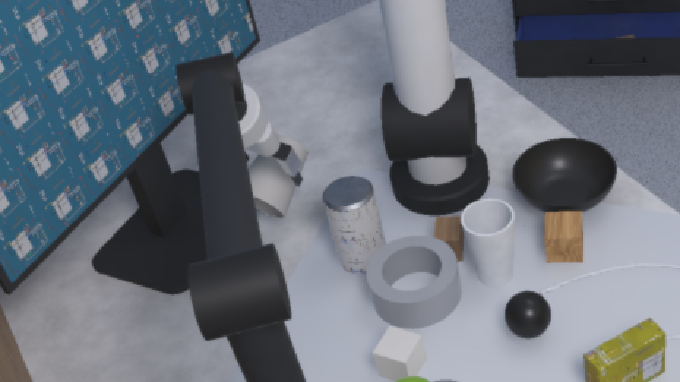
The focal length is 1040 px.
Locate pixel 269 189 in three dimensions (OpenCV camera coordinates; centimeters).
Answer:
(-9.2, -0.2, 139.9)

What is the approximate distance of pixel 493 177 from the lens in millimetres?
1477

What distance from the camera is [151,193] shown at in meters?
1.459

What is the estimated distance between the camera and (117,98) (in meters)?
1.347

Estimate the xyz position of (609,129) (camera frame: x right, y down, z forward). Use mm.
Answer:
(728, -165, 2756)

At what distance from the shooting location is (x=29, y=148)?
1241mm

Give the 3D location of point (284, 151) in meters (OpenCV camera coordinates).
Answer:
(-0.068, -0.049, 1.304)

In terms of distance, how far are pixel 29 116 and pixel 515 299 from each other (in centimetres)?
60.2

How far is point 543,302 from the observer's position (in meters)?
1.221

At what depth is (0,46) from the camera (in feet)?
3.846

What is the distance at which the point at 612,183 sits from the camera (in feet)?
4.428

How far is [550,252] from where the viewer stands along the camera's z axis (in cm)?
131.7

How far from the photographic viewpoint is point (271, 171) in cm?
140.7
